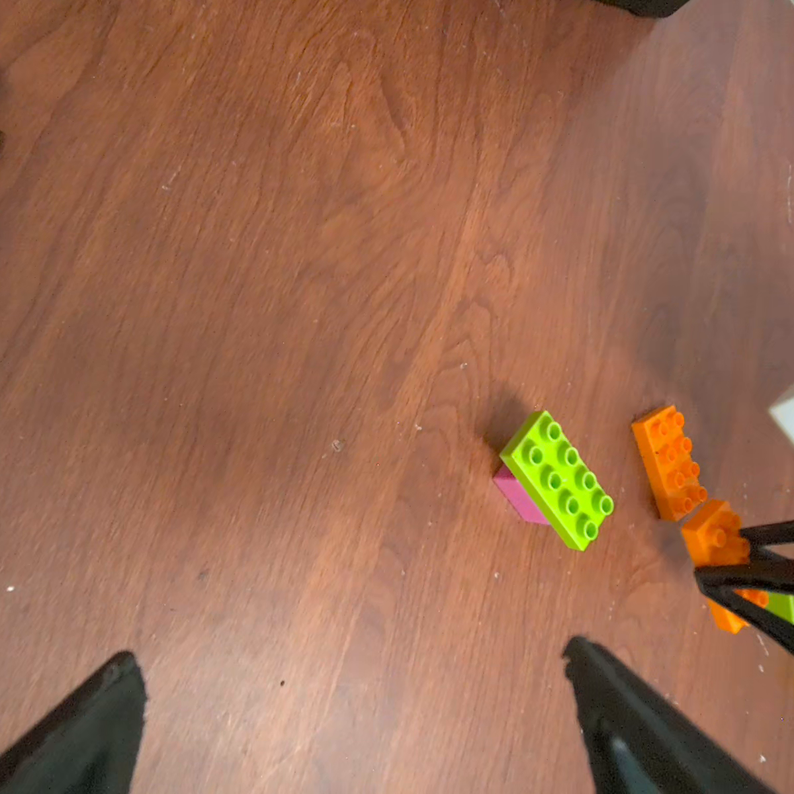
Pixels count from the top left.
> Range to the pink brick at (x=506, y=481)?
about 0.233 metres
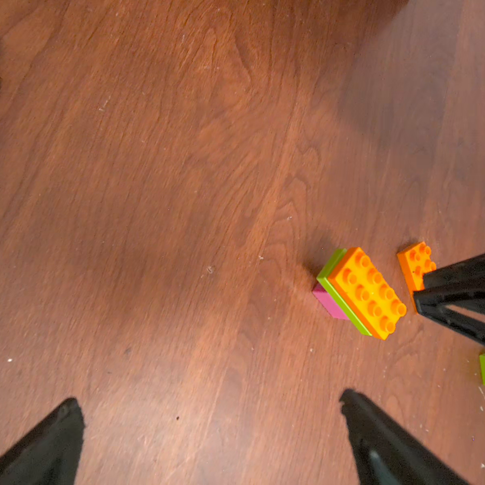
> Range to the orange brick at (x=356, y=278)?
about 0.205 metres
